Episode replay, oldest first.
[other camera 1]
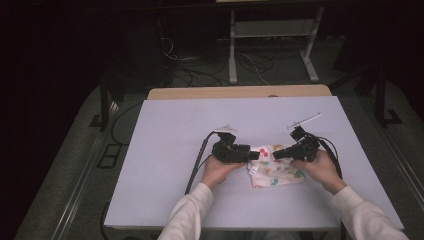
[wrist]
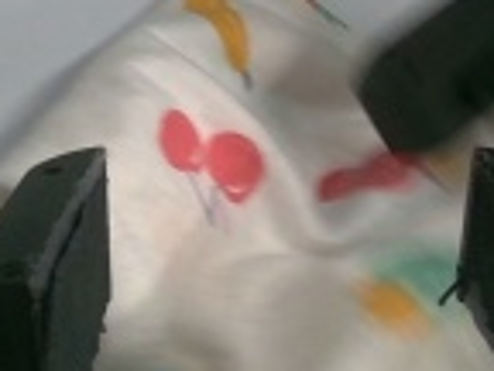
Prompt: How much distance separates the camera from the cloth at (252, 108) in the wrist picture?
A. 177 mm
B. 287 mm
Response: A. 177 mm

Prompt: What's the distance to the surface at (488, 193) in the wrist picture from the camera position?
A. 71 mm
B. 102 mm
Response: B. 102 mm

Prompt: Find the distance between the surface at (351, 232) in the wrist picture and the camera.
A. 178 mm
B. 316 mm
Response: A. 178 mm

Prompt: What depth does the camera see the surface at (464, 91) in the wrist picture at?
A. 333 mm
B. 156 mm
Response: B. 156 mm

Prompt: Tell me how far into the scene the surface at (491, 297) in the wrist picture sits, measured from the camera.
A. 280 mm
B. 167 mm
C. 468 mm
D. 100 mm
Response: D. 100 mm

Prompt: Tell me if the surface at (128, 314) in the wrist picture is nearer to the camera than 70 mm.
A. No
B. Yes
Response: A. No

